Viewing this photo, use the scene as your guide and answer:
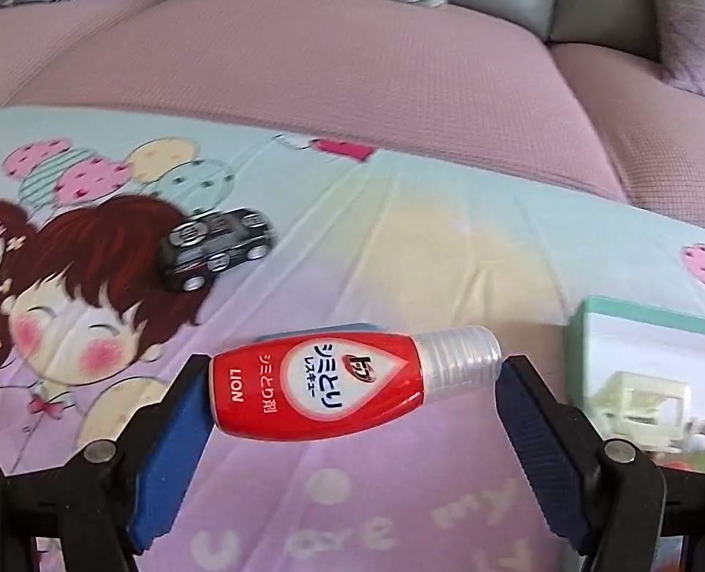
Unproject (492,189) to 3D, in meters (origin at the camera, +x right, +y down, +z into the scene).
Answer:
(0.111, -0.075, 0.336)

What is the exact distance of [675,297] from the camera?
0.276 metres

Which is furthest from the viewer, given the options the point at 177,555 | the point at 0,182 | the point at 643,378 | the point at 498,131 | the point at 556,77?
the point at 556,77

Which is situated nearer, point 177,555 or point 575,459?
point 575,459

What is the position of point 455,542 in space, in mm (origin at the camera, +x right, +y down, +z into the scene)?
(47, 120, 181)

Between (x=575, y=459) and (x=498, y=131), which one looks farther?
(x=498, y=131)

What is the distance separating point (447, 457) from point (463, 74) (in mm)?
440

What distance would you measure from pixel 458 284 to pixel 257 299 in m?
0.120

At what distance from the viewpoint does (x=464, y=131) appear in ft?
1.331

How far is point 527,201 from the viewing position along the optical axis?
0.329 m

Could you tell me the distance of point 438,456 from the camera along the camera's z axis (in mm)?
207

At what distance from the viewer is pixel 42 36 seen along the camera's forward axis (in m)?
0.538

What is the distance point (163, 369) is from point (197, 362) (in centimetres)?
12.8

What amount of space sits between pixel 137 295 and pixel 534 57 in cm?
64.4

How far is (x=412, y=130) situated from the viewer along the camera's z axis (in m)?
0.398

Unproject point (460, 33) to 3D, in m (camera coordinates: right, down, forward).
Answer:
(0.159, -0.367, 0.568)

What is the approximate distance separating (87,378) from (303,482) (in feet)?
0.417

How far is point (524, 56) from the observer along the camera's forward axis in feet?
1.873

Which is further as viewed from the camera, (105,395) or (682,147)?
(682,147)

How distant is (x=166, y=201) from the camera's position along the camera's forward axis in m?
0.290

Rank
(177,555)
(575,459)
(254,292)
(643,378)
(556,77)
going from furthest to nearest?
(556,77) > (254,292) > (643,378) > (177,555) > (575,459)

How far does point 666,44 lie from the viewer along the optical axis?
0.578 meters

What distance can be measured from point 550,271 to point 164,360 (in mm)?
246
